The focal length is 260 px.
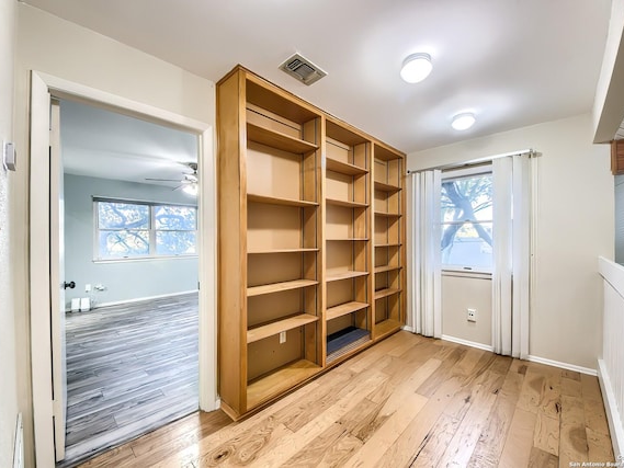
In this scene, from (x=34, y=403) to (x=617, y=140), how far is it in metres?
4.45

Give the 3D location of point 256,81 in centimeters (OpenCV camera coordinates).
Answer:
(-41, -111, 188)

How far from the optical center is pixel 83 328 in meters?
3.76

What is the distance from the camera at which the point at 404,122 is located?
8.75 ft

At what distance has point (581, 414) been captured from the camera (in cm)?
182

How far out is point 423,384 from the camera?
2234mm

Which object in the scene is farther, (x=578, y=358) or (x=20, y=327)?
(x=578, y=358)

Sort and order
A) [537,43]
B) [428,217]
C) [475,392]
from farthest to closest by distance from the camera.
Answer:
[428,217], [475,392], [537,43]

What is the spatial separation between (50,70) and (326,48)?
5.06 feet

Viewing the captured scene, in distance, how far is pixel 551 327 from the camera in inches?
101

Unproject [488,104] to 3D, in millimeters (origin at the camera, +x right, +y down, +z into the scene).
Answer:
(1576, -1152, 2291)

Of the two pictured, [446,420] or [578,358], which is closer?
[446,420]

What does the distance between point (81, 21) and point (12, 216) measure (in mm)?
1116

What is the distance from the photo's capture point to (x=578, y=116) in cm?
246

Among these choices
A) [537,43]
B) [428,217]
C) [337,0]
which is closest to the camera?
[337,0]

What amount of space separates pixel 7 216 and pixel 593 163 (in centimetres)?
411

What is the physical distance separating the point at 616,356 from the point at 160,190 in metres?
7.12

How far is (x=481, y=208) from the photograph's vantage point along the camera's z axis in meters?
3.06

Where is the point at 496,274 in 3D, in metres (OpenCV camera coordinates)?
(2.02, 0.45, 2.82)

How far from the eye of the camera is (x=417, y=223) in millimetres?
3357

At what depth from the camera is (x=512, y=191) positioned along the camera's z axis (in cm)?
273

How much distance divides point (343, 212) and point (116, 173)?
4501 mm

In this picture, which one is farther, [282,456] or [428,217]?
[428,217]
